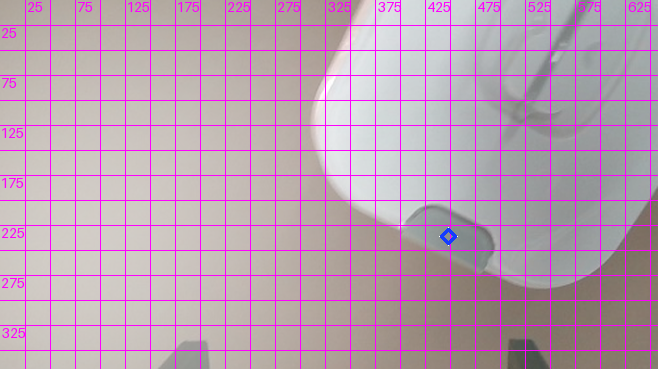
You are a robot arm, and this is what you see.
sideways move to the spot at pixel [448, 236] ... Right 47 mm.
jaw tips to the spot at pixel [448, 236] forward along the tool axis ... 165 mm.
